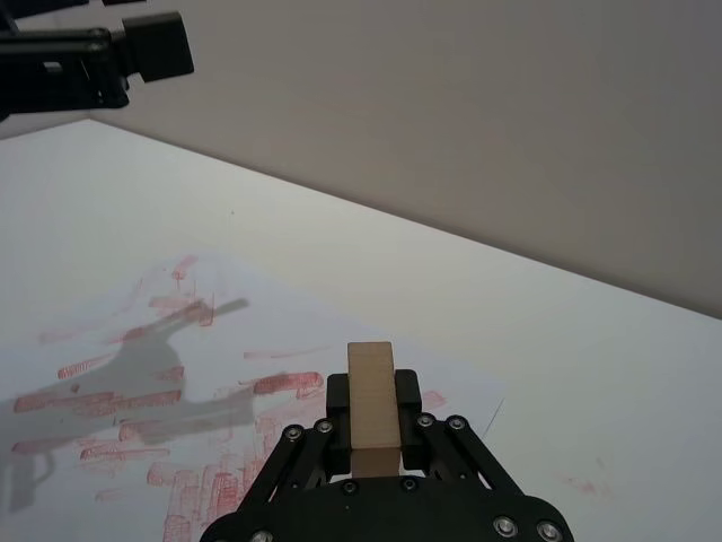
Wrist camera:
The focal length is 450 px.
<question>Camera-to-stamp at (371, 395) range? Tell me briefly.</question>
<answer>Maybe 15.9 centimetres.</answer>
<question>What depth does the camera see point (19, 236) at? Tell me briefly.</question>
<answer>I'd estimate 41.9 centimetres.</answer>
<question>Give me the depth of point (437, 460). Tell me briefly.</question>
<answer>Depth: 13.4 centimetres.</answer>
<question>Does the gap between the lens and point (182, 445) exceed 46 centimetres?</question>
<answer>no</answer>
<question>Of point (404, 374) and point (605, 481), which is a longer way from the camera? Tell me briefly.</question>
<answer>It's point (605, 481).</answer>
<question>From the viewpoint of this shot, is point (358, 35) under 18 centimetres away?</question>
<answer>no</answer>
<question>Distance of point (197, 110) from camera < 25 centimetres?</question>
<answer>no</answer>
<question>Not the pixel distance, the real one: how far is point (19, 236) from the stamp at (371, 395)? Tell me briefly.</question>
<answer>I'd say 42.5 centimetres.</answer>
